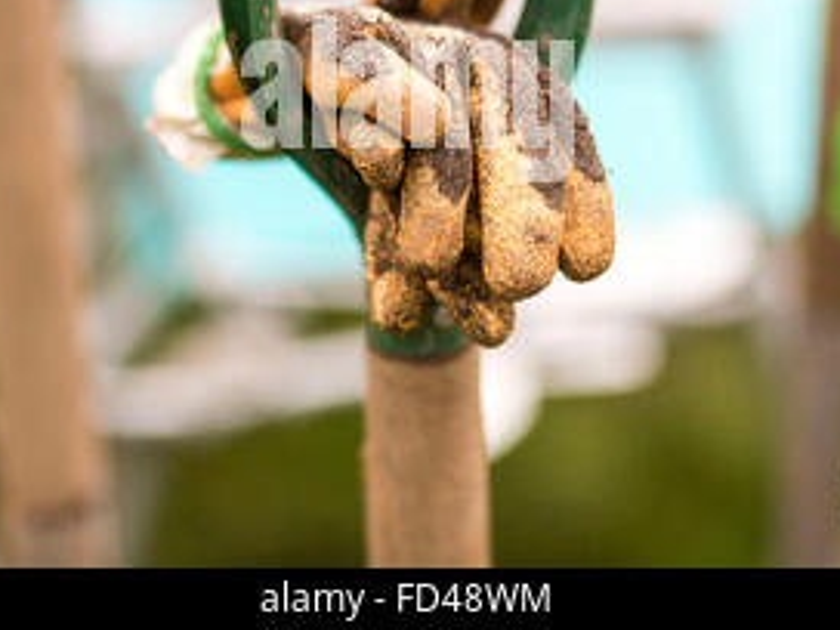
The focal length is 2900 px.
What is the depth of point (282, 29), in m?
0.928
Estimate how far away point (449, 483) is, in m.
0.990
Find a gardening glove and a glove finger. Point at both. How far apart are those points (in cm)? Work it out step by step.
Gardening glove: pixel (455, 143), depth ~ 89.1 cm
Glove finger: pixel (511, 189), depth ~ 88.5 cm
Offset across the image ~ 2.2 cm
Depth offset = 89.1 - 88.5 = 0.6 cm
Straight-line distance = sqrt(offset across the image**2 + depth offset**2) = sqrt(2.2**2 + 0.6**2) = 2.3 cm
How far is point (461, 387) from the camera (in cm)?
97.9
